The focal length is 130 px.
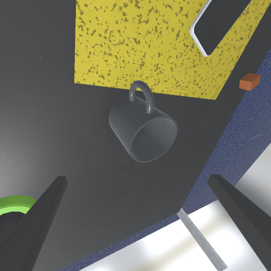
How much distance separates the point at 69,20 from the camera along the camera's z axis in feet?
0.493

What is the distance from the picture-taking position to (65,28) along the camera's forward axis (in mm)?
152

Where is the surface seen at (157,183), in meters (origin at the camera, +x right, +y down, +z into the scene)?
(0.074, 0.172, 0.488)

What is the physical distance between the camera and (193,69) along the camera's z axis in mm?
281

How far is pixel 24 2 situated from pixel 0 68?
0.076m

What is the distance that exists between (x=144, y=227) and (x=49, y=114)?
0.731 m

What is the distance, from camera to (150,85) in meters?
0.254

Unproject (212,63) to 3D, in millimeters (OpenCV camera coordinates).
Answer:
(156, -150, 299)

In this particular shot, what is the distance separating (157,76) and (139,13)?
0.096 m

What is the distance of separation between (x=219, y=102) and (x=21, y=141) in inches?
18.26

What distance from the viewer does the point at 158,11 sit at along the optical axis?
194 millimetres

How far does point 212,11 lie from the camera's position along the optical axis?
0.228 metres

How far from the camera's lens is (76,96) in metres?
0.199

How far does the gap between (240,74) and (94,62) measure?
1.213 feet

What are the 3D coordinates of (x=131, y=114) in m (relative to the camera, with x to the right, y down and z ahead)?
(-0.008, -0.032, 0.196)

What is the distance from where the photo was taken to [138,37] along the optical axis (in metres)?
0.198

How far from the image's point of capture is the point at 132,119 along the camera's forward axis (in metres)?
0.188
